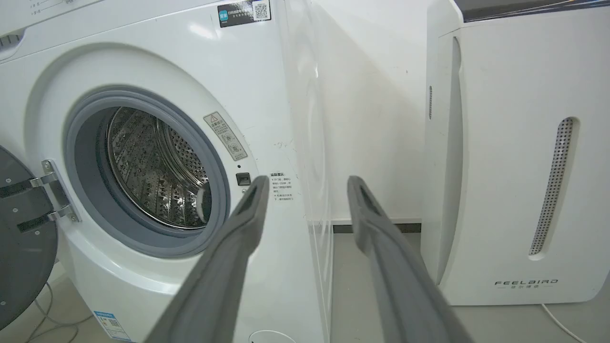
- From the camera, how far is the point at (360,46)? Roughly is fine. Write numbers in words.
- Seven hundred forty-two millimetres.
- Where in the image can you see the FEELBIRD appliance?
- (504,167)
